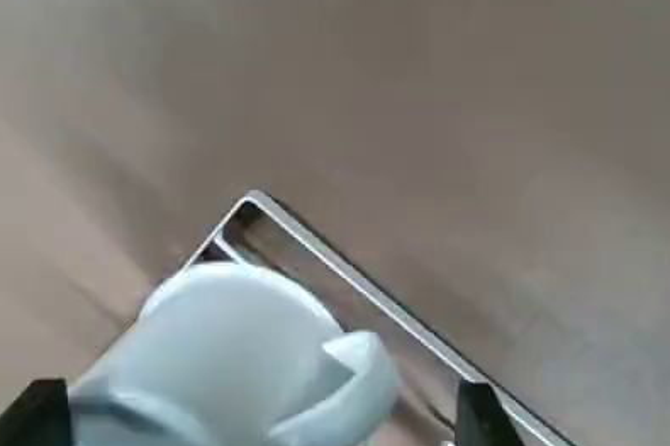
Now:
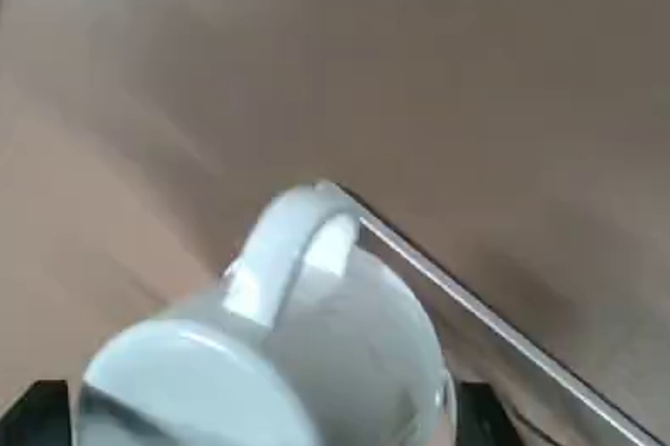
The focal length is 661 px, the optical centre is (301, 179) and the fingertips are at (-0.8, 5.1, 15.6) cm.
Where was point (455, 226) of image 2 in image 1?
[374, 229]
